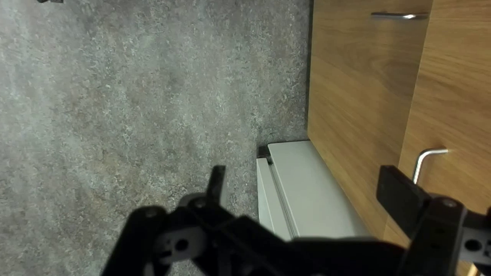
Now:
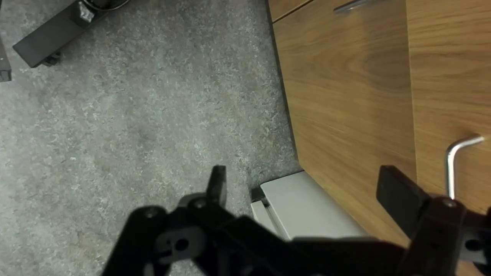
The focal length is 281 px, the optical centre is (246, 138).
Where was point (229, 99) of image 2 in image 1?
[257, 60]
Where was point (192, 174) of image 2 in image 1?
[210, 122]
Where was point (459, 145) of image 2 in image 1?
[430, 152]
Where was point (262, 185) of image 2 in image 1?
[269, 145]
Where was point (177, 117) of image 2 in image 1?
[206, 68]
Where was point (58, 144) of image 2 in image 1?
[97, 70]
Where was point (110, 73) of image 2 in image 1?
[153, 14]
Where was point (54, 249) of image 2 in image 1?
[81, 160]
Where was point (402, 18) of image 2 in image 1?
[423, 41]
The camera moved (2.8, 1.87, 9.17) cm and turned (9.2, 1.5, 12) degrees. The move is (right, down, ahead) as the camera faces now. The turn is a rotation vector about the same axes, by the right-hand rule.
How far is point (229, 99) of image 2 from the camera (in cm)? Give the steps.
Same point in image 1: (257, 60)
Lens distortion: small
Without the rotation = (257, 60) rotated by (-9.2, -1.5, -12) degrees = (238, 107)
Disparity in x = 238 - 229 = 9 px, too small to triangulate
Depth by eye ≈ 95.0 cm
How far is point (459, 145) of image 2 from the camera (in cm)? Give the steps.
Same point in image 1: (430, 152)
Lens distortion: small
Without the rotation = (430, 152) rotated by (-9.2, -1.5, -12) degrees = (425, 159)
Disparity in x = 425 - 459 = -34 px
Pixels from centre = 425 - 246 = 179 px
Depth = (focal length · move right - pixels from centre · move ahead) / disparity = (281 · 2.8 - 179 · 9.17) / (-34) = (786.8 - 1641.43) / (-34) = -854.63 / (-34) = 25.1 cm
